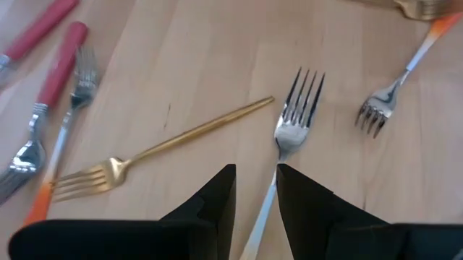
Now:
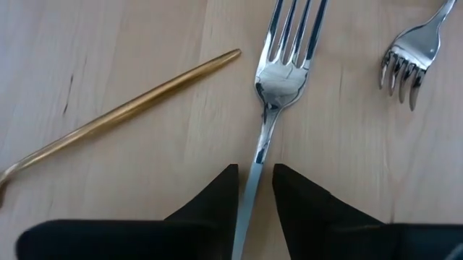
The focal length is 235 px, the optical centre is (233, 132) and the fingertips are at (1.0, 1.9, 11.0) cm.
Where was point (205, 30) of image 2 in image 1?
[253, 83]
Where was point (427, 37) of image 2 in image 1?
[389, 97]
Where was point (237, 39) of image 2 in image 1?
[272, 90]
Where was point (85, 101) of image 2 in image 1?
[176, 121]
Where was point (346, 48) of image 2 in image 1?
[339, 100]
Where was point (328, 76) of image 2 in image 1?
[326, 116]
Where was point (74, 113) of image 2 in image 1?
[170, 128]
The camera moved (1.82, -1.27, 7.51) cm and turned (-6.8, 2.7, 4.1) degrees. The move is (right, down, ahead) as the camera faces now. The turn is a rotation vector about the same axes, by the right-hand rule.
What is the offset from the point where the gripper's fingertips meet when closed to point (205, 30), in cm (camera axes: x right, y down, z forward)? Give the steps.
Match in image 1: (253, 83)
Lens distortion: small
Corrected for the turn = (253, 83) rotated by (6.8, -2.7, -4.1) degrees = (238, 52)
Parallax in x = 238 - 205 = 33 px
Pixels from centre = 238 - 233 = 5 px
Depth = (focal length * move right - pixels from centre * move ahead) / parallax = (235 * 1.82 - 5 * 7.51) / 33 = (427.7 - 37.55) / 33 = 390.15 / 33 = 11.8 cm
Right of the camera = (x - centre x) * depth / focal length = (205 - 233) * 11.8 / 235 = -1.4 cm
Down from the camera = (y - centre y) * depth / focal length = (30 - 132) * 11.8 / 235 = -5.1 cm
From the fingertips = (right, down, depth) - fingertips = (-1.4, -5.1, 11.8) - (1.0, 1.9, 11.0) = (-2.4, -7.0, 0.8) cm
Between the fingers? no
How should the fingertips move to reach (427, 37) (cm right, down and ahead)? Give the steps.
Match in image 1: (389, 97)
Lens distortion: small
Corrected for the turn = (389, 97) rotated by (6.8, -2.7, -4.1) degrees = (374, 59)
Parallax in x = 374 - 427 = -53 px
Pixels from centre = 374 - 233 = 141 px
Depth = (focal length * move right - pixels from centre * move ahead) / parallax = (235 * 1.82 - 141 * 7.51) / (-53) = (427.7 - 1058.91) / (-53) = -631.21 / (-53) = 11.9 cm
Right of the camera ~ 10.0 cm
Down from the camera ~ -4.9 cm
From the fingertips = (right, down, depth) - fingertips = (10.0, -4.9, 11.9) - (1.0, 1.9, 11.0) = (9.0, -6.8, 0.9) cm
Between the fingers? no
